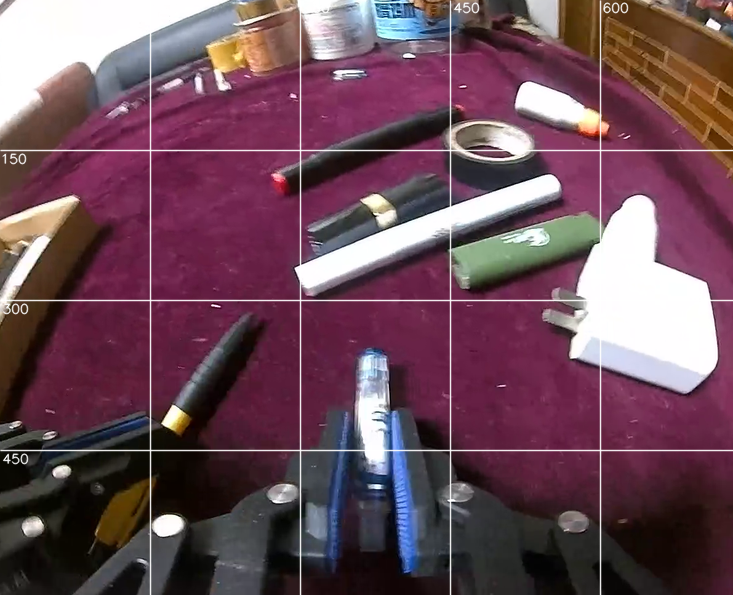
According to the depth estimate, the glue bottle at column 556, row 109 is 22 centimeters from the camera.
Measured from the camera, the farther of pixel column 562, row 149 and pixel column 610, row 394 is pixel column 562, row 149.
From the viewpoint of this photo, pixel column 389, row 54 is 38 centimeters away.
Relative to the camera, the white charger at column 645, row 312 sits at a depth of 11 centimeters.
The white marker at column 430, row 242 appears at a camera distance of 17 centimeters.
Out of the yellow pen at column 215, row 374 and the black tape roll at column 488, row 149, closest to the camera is the yellow pen.
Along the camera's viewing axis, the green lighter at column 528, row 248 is 15 centimeters out.
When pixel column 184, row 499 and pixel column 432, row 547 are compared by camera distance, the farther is pixel column 184, row 499.
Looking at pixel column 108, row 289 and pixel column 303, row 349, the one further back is pixel column 108, row 289.
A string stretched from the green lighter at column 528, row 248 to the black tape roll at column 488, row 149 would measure 10 centimeters.
